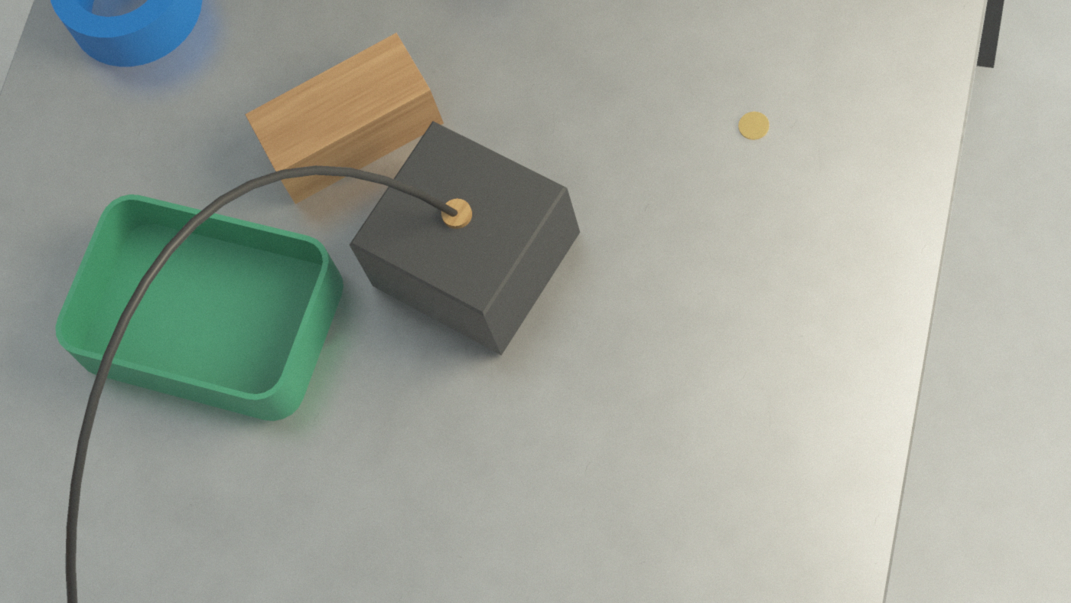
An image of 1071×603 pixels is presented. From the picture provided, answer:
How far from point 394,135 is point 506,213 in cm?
15.4

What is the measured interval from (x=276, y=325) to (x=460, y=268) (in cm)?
17.6

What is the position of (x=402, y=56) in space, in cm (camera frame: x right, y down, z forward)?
(-10.3, -18.9, 149.2)

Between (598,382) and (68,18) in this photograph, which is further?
(68,18)

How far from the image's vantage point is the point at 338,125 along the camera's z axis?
1.477 meters

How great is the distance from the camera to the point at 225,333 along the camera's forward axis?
1483 mm

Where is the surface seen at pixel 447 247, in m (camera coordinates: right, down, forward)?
(-0.064, -0.039, 1.396)

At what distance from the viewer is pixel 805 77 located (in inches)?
59.02

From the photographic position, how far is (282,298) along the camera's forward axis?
1.488 meters

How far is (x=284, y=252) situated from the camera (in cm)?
149.5

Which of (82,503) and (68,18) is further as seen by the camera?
(68,18)

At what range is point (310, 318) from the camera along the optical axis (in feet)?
4.700

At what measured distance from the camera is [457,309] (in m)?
1.398

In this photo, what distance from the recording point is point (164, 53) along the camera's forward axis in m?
1.587

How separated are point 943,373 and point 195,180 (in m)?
0.965

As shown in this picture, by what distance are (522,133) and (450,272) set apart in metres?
0.176

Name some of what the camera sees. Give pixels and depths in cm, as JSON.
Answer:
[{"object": "tray", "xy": [203, 307], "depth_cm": 149.4}, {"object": "block", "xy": [346, 115], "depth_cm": 147.9}]

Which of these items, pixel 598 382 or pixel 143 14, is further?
pixel 143 14
